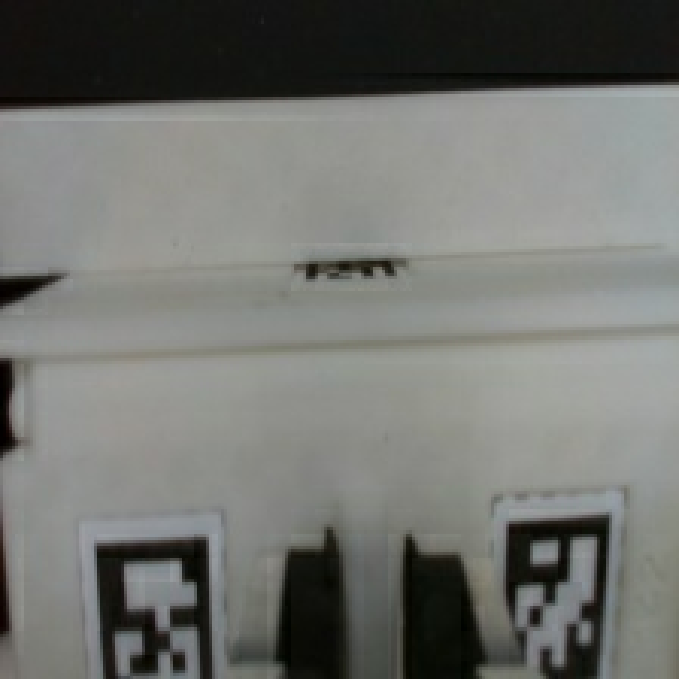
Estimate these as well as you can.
is the spot at pixel [562, 228] behind the spot at pixel [147, 37] depth-wise
(Y/N)
Answer: N
How far is it from the spot at pixel [368, 107] over to the spot at pixel [347, 86], in millimeters?
Answer: about 29 millimetres
Next: depth of the spot at pixel [347, 86] minus depth of the spot at pixel [368, 107]. Report lengths in millimeters.
Answer: about 27 millimetres
the spot at pixel [531, 259] further from lens than the spot at pixel [116, 568]
(Y/N)
Answer: Y
What distance is there between the spot at pixel [116, 568] and the spot at pixel [219, 234], in millimeters?
Answer: about 44 millimetres
How far away from the viewer does the spot at pixel [219, 234] sit, in millimeters?
Answer: about 104 millimetres
